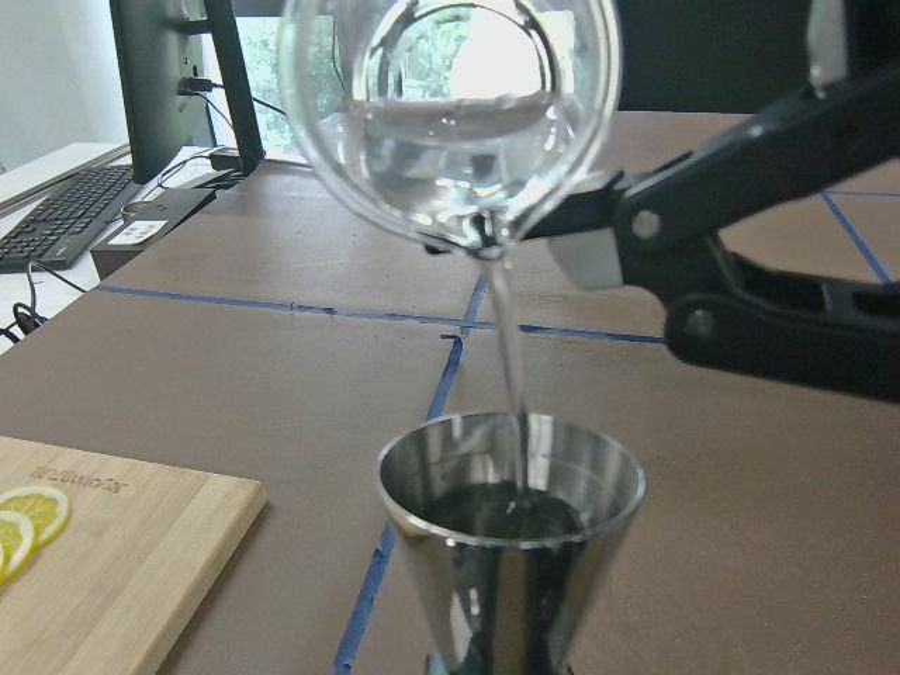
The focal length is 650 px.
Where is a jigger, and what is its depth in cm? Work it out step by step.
Pixel: (504, 601)
Endpoints: (400, 543), (619, 543)
Apparent size = 619 − 400 = 219 px
Actual size ≈ 3.6 cm
Depth = focal length × actual size ÷ apparent size = 650 × 3.6 ÷ 219 = 10.7 cm
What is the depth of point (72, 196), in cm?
116.5
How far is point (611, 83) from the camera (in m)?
0.129
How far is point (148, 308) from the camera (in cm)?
64.7
